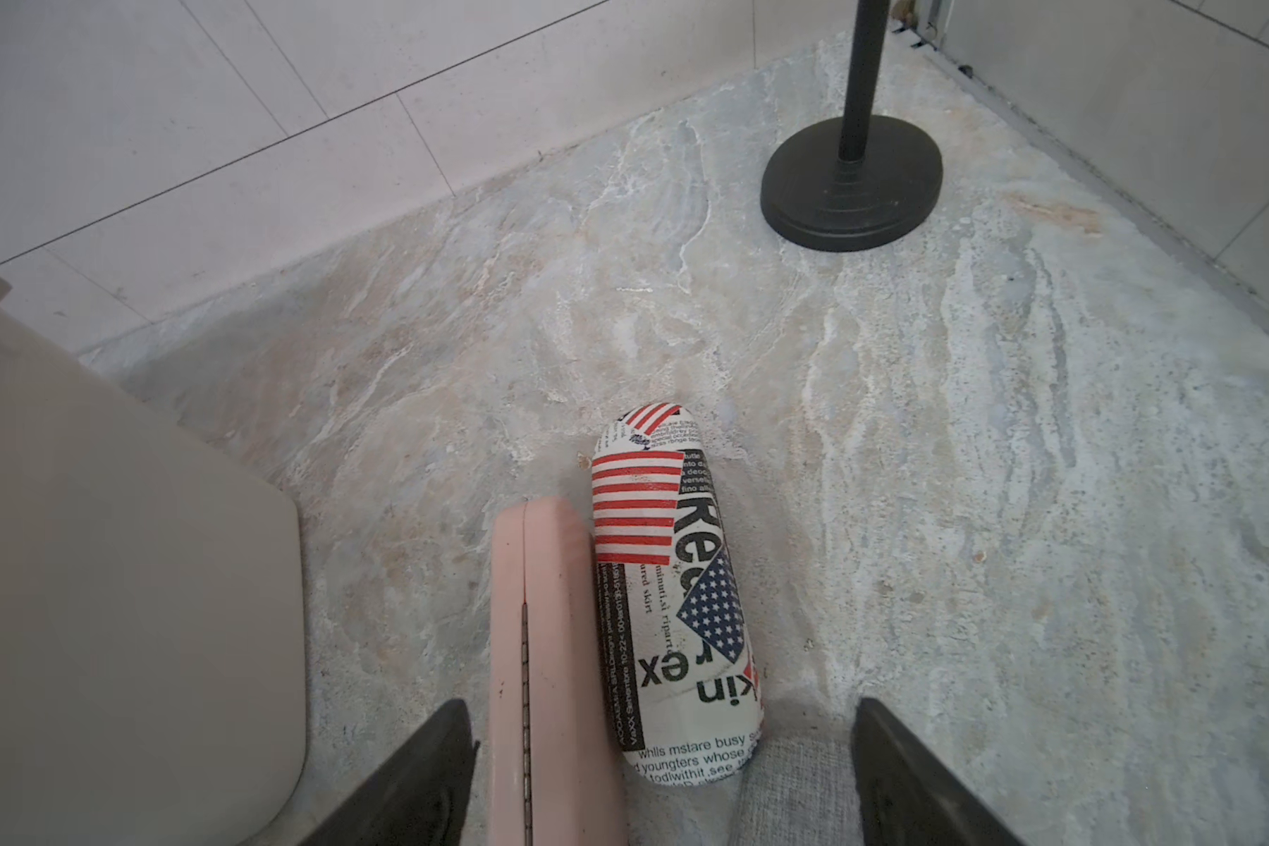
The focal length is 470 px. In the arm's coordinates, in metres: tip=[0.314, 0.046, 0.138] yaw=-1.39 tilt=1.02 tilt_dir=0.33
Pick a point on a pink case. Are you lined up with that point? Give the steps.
Pink case: at (557, 794)
Going straight down, the gripper lands at: (717, 735)
Gap right in the picture: about -0.047 m
Gap up in the picture: about -0.016 m
Picture right, in the arm's axes = (cos(yaw), sin(yaw)) = (cos(-1.39), sin(-1.39)) = (0.180, -0.984)
Picture up, in the arm's axes = (-sin(yaw), cos(yaw)) = (0.984, 0.180)
Move = gap right * picture right + gap up * picture up = -0.047 * (0.180, -0.984) + (-0.016) * (0.984, 0.180) = (-0.024, 0.043) m
New position = tip + move = (0.314, 0.046) + (-0.024, 0.043) = (0.290, 0.089) m
Distance to move = sqrt((-0.024)^2 + 0.043^2) = 0.049 m
Lined up (within 0.02 m)? 0.049 >= 0.02, so no
